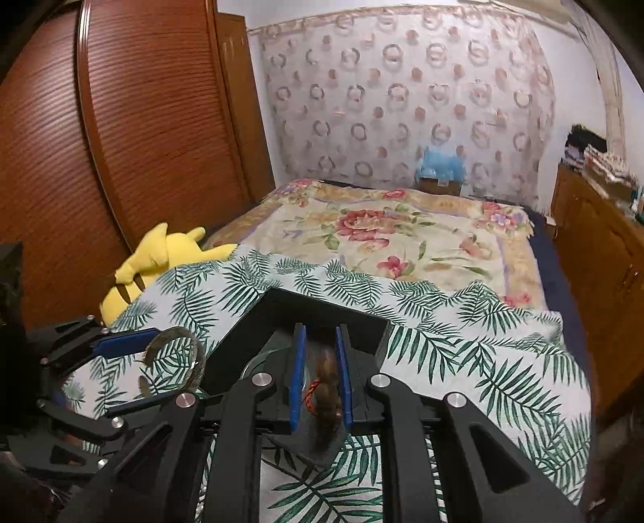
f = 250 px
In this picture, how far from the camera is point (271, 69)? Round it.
159 cm
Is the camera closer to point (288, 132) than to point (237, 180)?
no
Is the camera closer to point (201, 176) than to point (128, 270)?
no
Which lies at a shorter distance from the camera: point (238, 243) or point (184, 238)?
point (184, 238)
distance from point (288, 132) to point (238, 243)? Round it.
152 cm
